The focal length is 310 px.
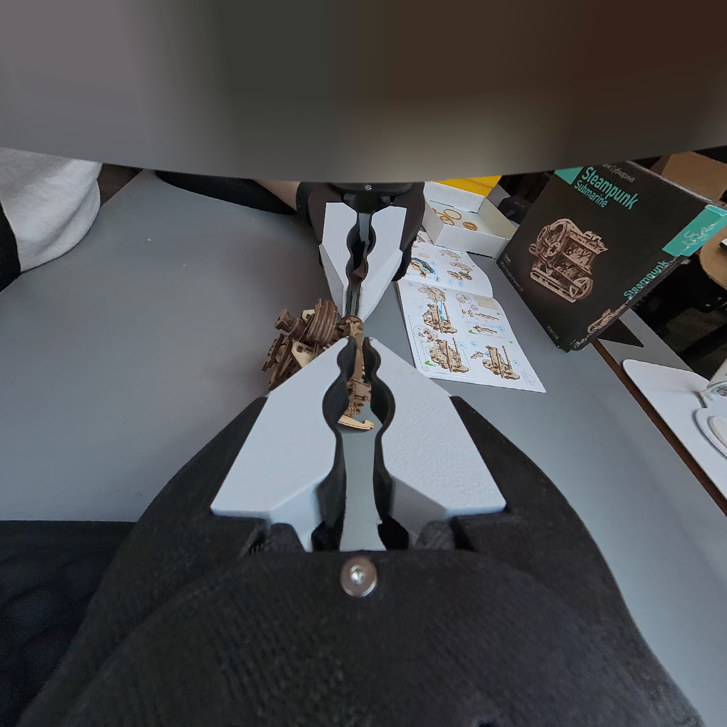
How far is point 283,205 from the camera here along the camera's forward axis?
384 mm

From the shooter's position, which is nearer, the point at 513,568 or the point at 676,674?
the point at 513,568

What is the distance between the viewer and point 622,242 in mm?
307

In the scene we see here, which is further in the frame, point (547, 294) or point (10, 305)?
point (547, 294)

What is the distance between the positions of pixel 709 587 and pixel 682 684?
8.3 cm

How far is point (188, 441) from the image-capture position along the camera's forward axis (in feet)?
0.591

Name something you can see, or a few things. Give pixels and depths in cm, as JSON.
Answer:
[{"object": "dark kit box", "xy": [590, 255], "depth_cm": 33.9}, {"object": "instruction booklet", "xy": [464, 326], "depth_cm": 34.0}, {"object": "model", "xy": [306, 346], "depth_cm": 18.2}]

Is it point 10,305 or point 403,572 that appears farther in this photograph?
point 10,305

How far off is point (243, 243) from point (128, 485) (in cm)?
25.4

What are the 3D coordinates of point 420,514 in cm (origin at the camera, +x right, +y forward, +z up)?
(1.3, 6.8, -3.4)

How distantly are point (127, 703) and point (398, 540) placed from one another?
16.0 centimetres

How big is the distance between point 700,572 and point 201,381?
0.382m

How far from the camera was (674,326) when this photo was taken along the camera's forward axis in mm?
2207

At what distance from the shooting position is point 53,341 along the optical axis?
195mm

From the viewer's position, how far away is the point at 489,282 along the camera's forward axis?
0.414 meters

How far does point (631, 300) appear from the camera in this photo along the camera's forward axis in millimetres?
308

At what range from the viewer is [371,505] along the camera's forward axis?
18.6cm

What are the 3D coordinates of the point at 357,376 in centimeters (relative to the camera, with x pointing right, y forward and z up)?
(-0.3, 17.9, -0.7)
